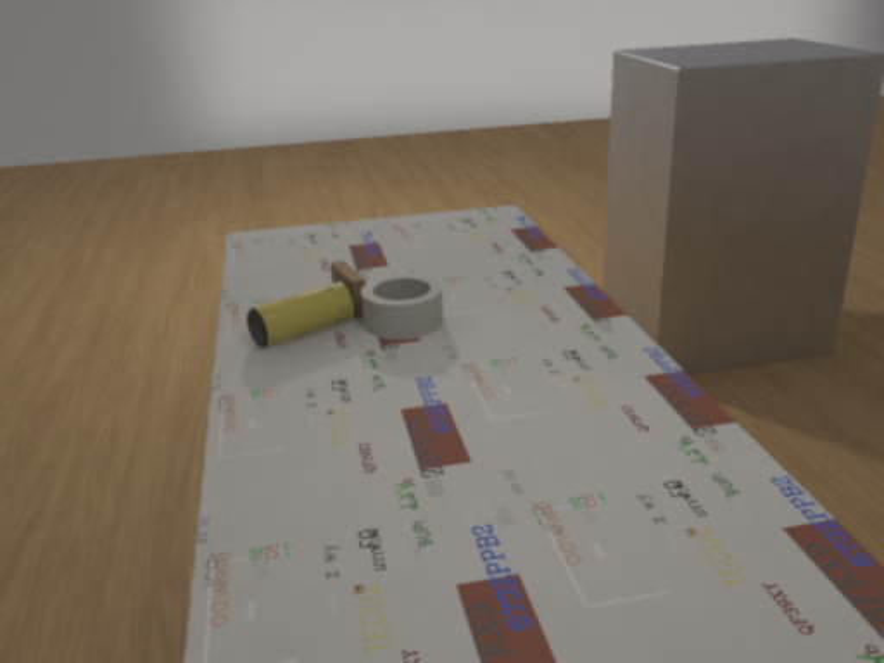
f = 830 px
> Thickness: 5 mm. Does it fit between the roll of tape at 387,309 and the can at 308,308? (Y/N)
Y.
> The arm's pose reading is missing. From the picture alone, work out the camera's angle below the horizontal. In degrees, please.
25
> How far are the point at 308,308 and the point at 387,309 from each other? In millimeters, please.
102
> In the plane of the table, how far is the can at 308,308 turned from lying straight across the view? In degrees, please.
38
